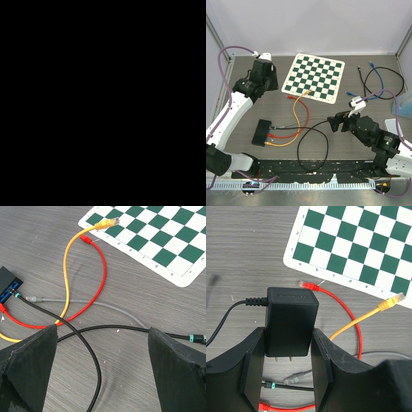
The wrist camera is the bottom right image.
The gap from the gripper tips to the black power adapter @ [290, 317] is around 27mm.
